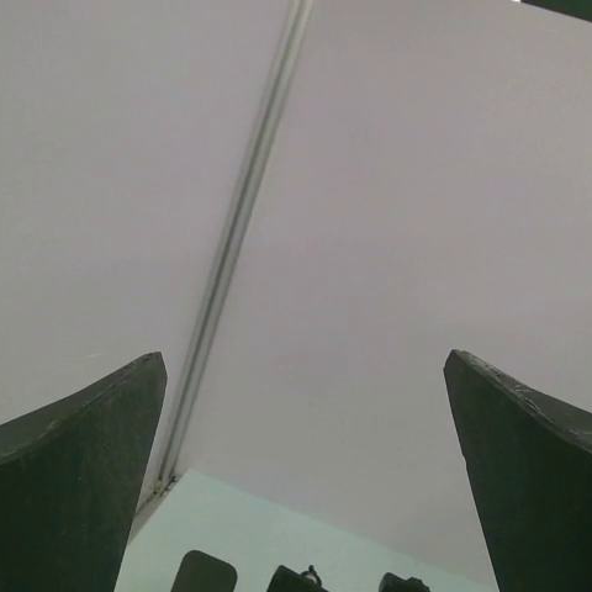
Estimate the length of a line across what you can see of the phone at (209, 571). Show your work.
Real span ≈ 6.3 cm
Edges: (179, 571), (234, 571)
Apparent span = 234 - 179 = 55 px
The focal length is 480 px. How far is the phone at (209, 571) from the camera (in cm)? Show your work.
Distance = focal length × real span / apparent span = 480 × 6.3 / 55 = 55.0 cm
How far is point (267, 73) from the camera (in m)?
0.769
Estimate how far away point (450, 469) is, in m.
0.848
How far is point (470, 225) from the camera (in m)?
0.776
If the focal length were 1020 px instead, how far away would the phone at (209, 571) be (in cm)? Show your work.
Distance = focal length × real span / apparent span = 1020 × 6.3 / 55 = 116.8 cm
